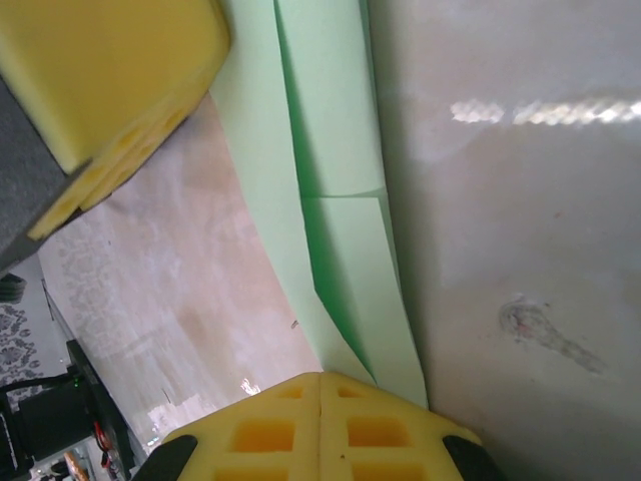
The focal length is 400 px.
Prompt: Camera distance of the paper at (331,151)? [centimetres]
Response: approx. 7 cm

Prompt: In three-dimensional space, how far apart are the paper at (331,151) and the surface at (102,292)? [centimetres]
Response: approx. 26 cm

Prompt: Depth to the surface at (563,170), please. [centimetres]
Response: approx. 5 cm

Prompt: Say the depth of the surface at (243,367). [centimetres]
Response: approx. 13 cm

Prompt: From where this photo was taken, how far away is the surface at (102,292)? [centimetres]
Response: approx. 27 cm

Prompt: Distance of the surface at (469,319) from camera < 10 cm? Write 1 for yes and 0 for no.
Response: 1

